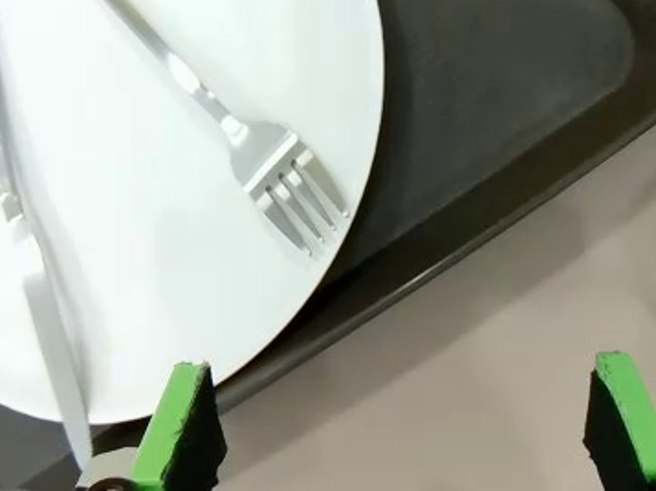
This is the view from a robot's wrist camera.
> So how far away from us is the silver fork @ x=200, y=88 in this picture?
24.2 cm
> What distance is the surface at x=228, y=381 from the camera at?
23.5 cm
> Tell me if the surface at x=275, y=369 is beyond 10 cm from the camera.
Yes
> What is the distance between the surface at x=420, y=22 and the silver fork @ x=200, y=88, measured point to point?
8.7 cm
